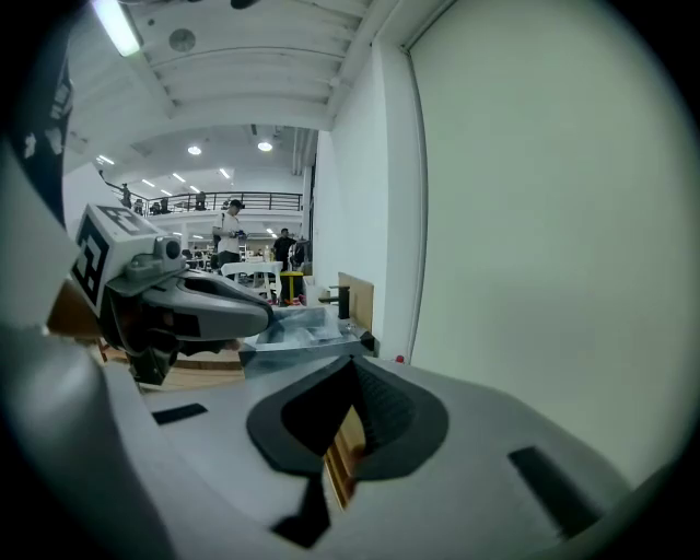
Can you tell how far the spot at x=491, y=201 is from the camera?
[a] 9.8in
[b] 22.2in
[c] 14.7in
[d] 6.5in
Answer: [c] 14.7in
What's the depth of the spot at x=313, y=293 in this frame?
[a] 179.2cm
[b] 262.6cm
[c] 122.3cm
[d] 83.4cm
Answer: [a] 179.2cm
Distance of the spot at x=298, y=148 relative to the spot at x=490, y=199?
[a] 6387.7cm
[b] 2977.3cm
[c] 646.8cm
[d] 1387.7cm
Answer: [c] 646.8cm
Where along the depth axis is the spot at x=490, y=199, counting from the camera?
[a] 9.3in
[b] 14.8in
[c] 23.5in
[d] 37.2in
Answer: [b] 14.8in
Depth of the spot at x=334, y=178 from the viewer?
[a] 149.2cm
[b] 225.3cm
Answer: [a] 149.2cm
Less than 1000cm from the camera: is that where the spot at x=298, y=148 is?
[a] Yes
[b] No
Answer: [a] Yes
